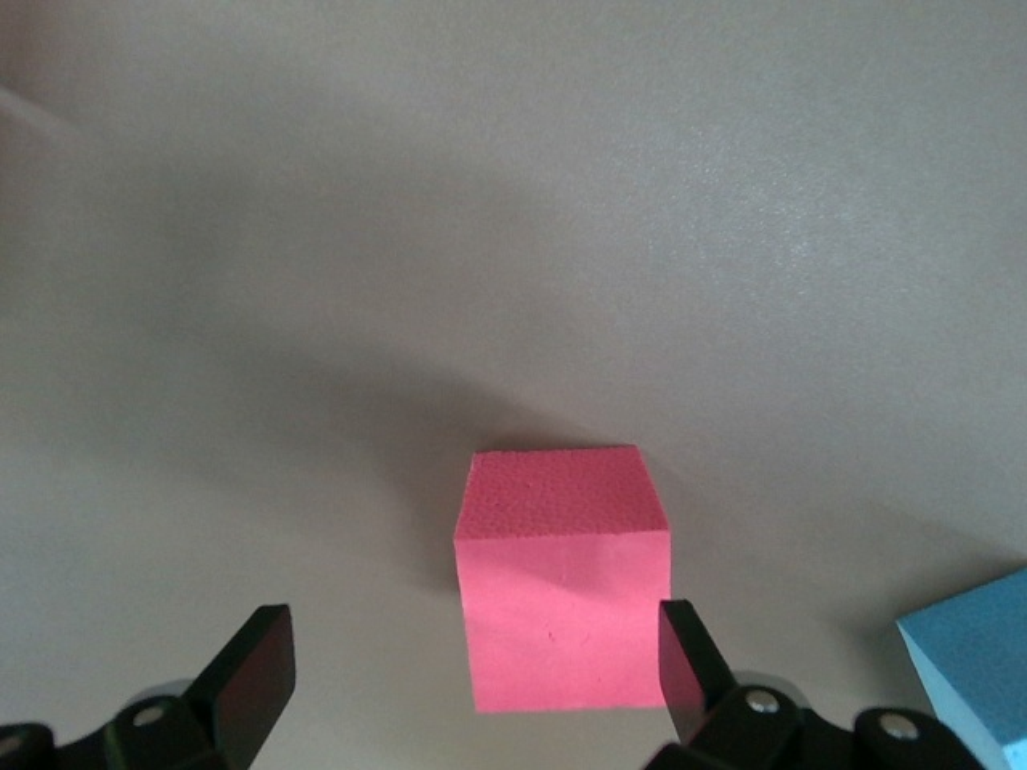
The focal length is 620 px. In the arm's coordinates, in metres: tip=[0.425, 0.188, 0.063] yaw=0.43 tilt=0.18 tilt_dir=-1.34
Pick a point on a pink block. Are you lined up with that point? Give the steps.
Pink block: pixel (562, 544)
Spot straight below the gripper: (480, 586)
Error right in the image: about 0.022 m
Error up in the image: about 0.013 m
Image right, in the arm's axes = (cos(yaw), sin(yaw)) = (cos(0.43), sin(0.43)) = (0.909, 0.417)
Image up, in the arm's axes = (-sin(yaw), cos(yaw)) = (-0.417, 0.909)
Move = error right * image right + error up * image up = 0.022 * (0.909, 0.417) + 0.013 * (-0.417, 0.909) = (0.015, 0.021) m
Goal = tip + move = (0.425, 0.188) + (0.015, 0.021) = (0.440, 0.209) m
Distance to move = sqrt(0.015^2 + 0.021^2) = 0.026 m
Lined up (within 0.02 m)? 0.026 >= 0.02, so no
